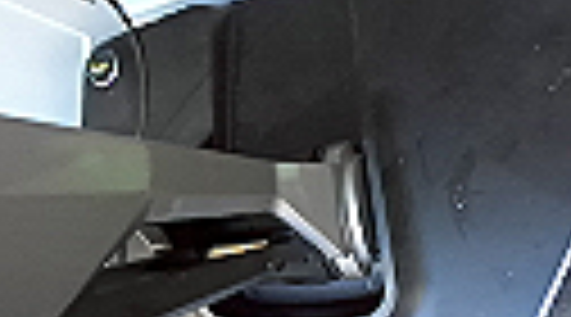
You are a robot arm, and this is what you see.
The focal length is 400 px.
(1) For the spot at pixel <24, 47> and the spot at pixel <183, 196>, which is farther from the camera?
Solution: spot at pixel <24, 47>
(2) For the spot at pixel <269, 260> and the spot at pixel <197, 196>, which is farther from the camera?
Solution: spot at pixel <269, 260>
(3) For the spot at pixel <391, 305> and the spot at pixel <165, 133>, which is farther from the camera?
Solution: spot at pixel <165, 133>
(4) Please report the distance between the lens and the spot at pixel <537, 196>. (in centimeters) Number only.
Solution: 34.2
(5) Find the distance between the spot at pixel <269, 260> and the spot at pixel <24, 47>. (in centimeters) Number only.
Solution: 61.2
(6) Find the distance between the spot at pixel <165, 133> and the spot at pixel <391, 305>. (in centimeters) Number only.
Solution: 35.0
